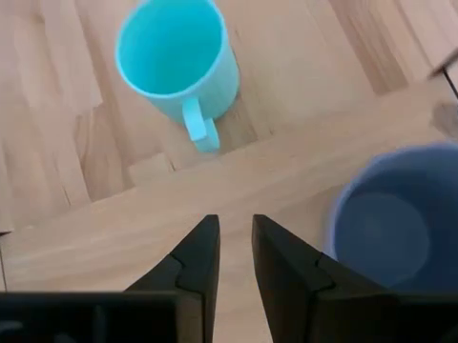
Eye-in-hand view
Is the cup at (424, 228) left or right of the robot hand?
I'd say right.
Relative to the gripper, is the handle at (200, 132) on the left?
yes
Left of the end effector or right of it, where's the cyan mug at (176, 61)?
It's left for the cyan mug at (176, 61).
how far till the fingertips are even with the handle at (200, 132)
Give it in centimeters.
12.3 centimeters or so.
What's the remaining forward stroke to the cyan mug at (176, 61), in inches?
It's 8.0 inches.
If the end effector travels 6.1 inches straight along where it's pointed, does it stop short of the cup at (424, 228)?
no
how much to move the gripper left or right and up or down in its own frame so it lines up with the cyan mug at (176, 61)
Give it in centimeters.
Move 4.4 centimeters left and 5.3 centimeters up.
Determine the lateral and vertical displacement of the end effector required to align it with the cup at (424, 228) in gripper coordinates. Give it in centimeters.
You'd move 12.9 centimeters right and 4.9 centimeters down.
